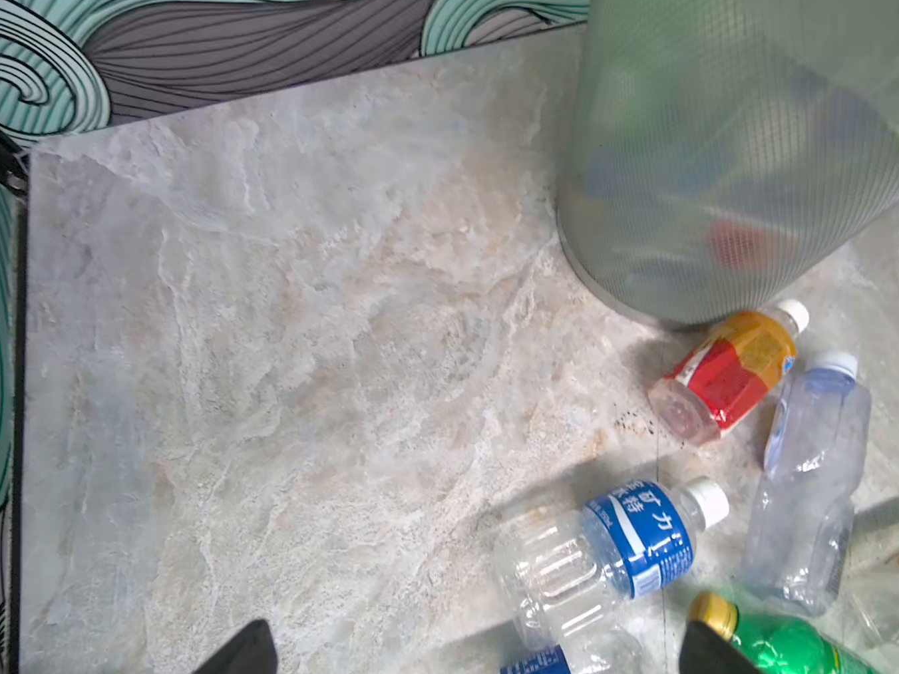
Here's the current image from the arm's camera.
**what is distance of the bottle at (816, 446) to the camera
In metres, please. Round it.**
About 0.33 m.

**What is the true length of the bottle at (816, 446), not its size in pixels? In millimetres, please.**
About 184 mm.

